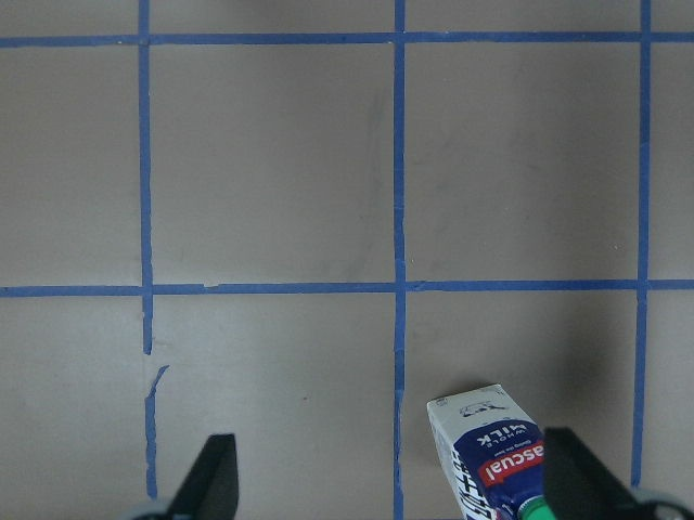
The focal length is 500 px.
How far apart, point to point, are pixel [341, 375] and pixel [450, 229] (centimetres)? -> 17.9 centimeters.
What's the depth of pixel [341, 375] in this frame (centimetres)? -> 49.5 centimeters.
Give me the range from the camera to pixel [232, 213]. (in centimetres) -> 48.5 centimeters.
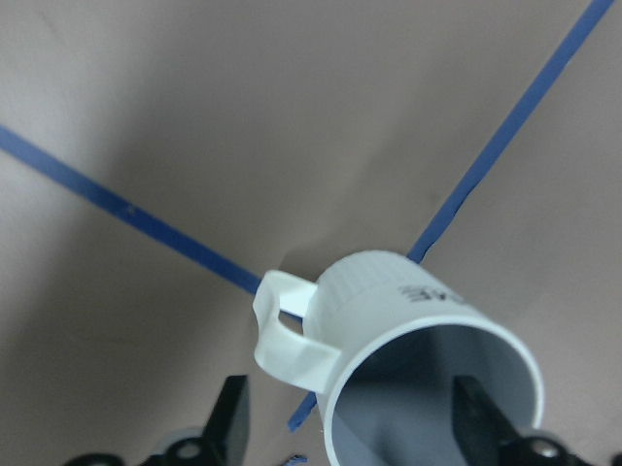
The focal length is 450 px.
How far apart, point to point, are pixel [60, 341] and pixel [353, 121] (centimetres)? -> 19.0 centimeters.
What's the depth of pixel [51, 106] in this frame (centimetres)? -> 20.9 centimeters.
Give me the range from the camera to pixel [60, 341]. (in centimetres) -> 23.6 centimeters.
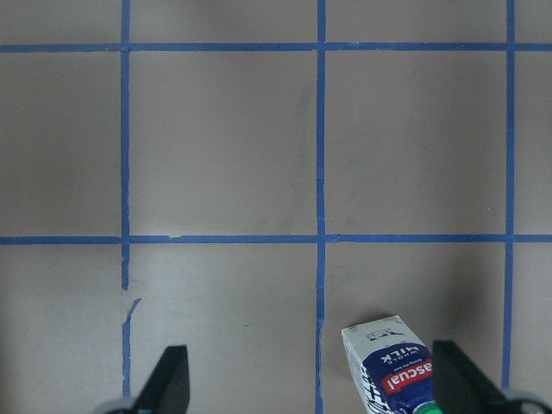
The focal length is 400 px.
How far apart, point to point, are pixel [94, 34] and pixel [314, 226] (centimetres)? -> 36.1 centimeters.
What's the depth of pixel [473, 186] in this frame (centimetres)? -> 50.3 centimeters.
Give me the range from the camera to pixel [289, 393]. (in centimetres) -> 51.0 centimeters.
